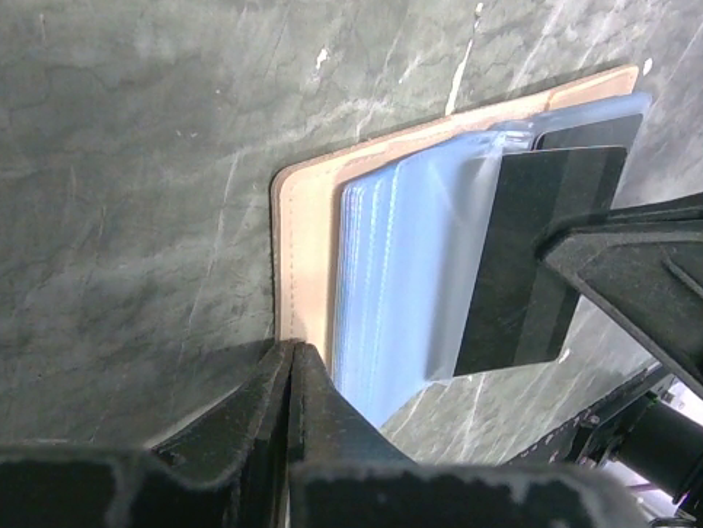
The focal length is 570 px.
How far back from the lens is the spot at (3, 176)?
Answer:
8.6 cm.
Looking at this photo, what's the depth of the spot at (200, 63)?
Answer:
10.1 cm.
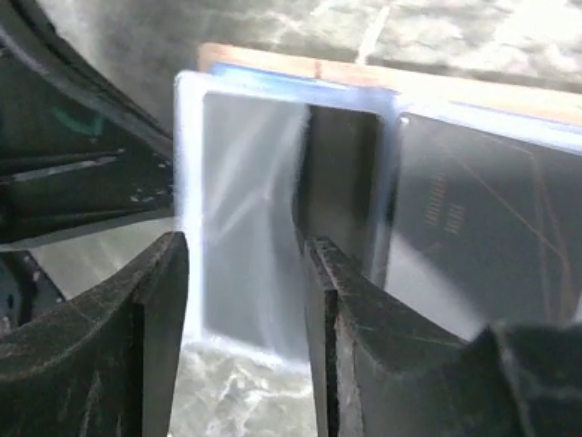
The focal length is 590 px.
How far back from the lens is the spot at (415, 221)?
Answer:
15.9 cm.
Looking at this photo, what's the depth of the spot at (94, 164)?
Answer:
18.8 cm.
